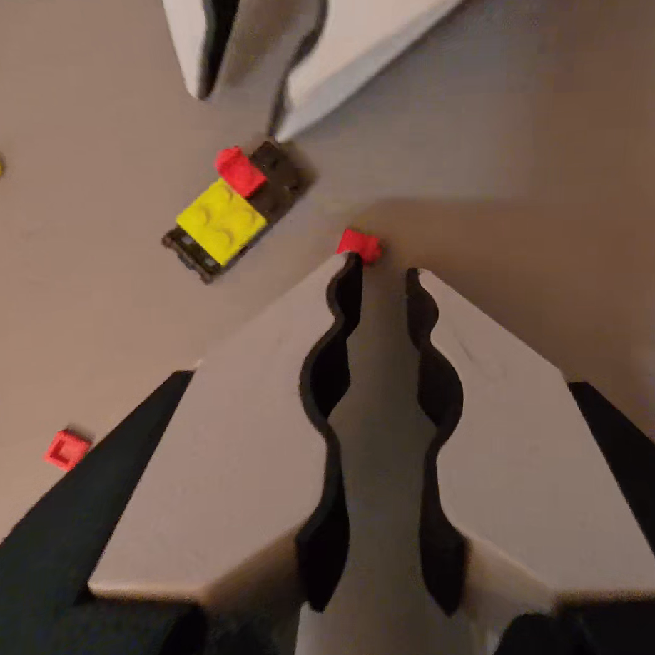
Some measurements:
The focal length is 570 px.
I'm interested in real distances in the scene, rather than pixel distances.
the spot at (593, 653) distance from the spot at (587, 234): 13 centimeters.
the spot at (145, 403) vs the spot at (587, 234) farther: The spot at (587, 234).
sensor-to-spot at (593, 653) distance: 6 centimeters.
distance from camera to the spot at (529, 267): 16 centimeters.
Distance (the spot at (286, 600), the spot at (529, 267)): 12 centimeters.
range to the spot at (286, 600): 7 centimeters.
